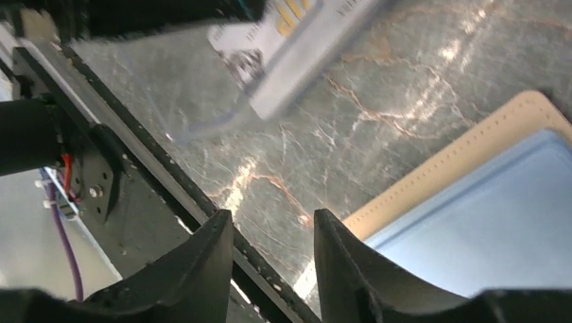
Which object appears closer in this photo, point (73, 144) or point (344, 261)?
point (344, 261)

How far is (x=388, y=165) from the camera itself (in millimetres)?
175

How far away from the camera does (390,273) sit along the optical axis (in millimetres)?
87

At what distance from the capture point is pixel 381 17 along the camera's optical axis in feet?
0.536

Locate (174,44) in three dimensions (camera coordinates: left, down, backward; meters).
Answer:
(0.068, -0.071, -0.250)

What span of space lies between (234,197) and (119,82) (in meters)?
0.134

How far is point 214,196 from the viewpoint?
25.8 cm

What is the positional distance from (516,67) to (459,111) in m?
0.023

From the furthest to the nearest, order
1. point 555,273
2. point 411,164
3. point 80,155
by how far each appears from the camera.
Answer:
1. point 80,155
2. point 411,164
3. point 555,273

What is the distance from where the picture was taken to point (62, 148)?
353 mm

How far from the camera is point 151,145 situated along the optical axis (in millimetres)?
296

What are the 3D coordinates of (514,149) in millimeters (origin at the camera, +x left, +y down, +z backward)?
(-74, -4, -134)

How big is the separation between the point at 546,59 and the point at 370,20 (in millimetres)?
65

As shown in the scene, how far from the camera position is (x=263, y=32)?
0.197 m

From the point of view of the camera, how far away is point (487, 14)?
5.50 inches

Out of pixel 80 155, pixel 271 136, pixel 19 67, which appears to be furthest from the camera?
pixel 19 67

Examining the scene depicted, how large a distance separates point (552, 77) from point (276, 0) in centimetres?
11.6

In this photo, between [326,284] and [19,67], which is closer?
[326,284]

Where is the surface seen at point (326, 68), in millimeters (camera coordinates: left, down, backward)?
(-19, -43, -191)

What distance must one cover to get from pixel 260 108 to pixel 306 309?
4.61 inches

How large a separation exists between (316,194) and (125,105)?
17.6 centimetres

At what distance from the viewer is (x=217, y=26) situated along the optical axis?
8.62 inches

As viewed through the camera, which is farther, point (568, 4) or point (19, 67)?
point (19, 67)
